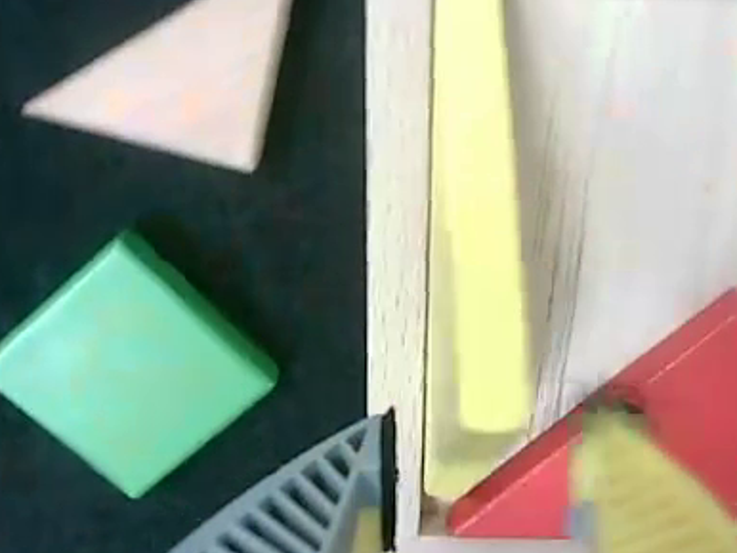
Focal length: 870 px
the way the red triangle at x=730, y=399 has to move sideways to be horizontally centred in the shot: left.
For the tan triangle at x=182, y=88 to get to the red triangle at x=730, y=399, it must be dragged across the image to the right.
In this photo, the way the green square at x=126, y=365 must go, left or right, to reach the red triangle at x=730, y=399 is right.
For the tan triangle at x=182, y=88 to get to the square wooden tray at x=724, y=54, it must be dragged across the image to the right.
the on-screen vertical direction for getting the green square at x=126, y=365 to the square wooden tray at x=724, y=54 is up
